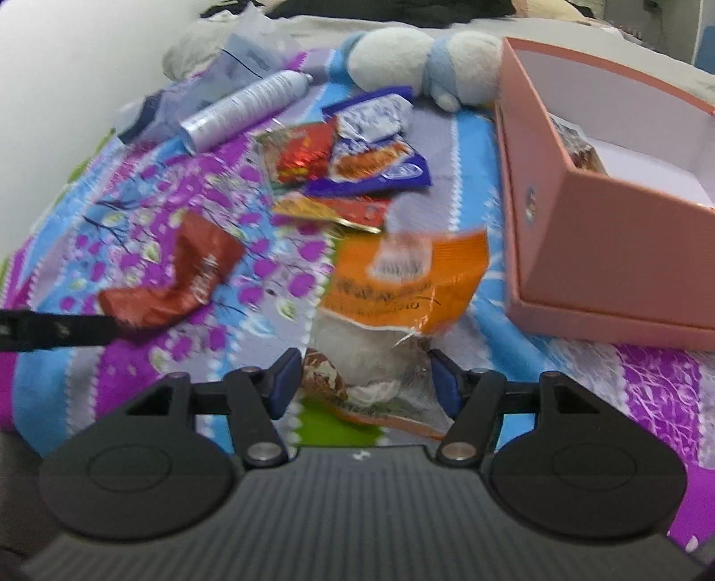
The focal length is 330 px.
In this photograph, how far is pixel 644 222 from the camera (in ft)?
0.345

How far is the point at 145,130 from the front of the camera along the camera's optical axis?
16.14 inches

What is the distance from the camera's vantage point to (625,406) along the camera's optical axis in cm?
14.2

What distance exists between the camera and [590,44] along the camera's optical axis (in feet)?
1.565

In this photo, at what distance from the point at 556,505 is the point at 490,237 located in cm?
23.2

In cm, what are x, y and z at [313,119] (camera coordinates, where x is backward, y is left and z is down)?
(-40.7, 6.8, -21.0)

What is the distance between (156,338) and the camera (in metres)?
0.208

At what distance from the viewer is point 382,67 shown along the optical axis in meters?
0.364

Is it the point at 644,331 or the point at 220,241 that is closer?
the point at 644,331

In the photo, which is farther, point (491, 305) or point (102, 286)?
point (102, 286)

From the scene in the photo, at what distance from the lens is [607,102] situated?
28.6cm

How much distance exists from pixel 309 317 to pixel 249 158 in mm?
242

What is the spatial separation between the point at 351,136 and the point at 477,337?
24.8 cm

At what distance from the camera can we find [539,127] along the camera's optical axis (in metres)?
0.148

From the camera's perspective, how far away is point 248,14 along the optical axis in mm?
362

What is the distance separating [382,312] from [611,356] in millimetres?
159

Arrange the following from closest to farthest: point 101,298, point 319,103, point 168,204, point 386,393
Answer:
point 386,393 → point 101,298 → point 168,204 → point 319,103

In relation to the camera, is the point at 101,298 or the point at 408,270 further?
the point at 101,298

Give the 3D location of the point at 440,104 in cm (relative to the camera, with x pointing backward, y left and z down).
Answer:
(-37.9, -9.9, -21.9)

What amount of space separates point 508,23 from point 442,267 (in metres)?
0.852

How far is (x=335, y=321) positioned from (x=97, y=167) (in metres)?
0.540

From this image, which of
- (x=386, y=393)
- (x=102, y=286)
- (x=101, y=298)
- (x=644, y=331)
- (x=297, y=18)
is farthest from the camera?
(x=297, y=18)

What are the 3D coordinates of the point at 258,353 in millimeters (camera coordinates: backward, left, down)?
(-190, 64, 47)
